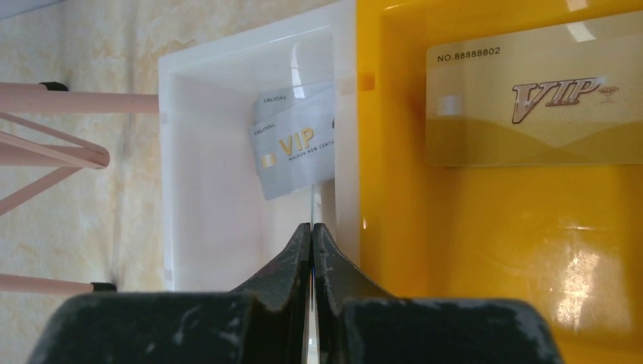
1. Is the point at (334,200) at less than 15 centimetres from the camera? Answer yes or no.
No
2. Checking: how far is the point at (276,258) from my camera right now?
10.0 centimetres
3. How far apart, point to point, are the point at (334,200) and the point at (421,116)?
8.0 centimetres
